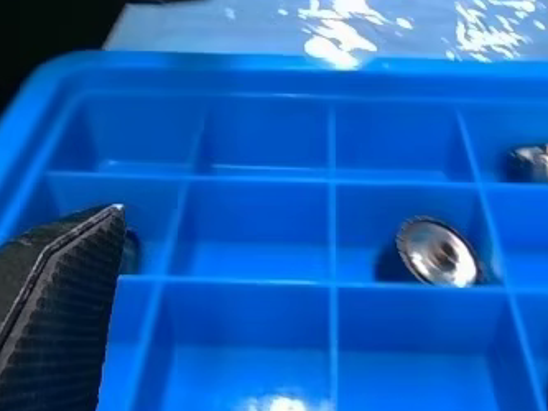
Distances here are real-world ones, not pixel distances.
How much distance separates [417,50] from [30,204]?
26.3cm

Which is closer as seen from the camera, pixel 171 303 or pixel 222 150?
pixel 171 303

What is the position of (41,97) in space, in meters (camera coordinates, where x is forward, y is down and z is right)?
(0.248, -0.042, -0.089)

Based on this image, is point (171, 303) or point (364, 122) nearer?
point (171, 303)

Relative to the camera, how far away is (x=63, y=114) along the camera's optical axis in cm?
25.7

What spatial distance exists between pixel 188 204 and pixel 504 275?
0.110m

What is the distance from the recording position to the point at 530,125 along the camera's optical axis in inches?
10.50

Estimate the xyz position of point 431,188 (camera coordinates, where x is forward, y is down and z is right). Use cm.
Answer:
(23.2, -0.6, 5.6)

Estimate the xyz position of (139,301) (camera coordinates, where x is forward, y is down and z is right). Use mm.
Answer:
(207, 30, -42)

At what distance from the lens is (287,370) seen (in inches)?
8.51

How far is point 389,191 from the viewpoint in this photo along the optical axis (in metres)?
0.233

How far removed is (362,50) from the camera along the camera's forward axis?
39.7 centimetres

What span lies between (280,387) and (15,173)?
115 mm

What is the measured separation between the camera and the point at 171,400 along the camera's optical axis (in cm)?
20.8

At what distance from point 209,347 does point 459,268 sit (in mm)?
87

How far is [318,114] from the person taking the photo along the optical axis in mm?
268

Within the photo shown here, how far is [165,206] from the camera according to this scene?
24.1 cm

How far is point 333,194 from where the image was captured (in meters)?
0.231

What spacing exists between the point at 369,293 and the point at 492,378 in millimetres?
51

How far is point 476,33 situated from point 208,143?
0.229m

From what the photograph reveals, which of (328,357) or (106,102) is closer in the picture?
(328,357)
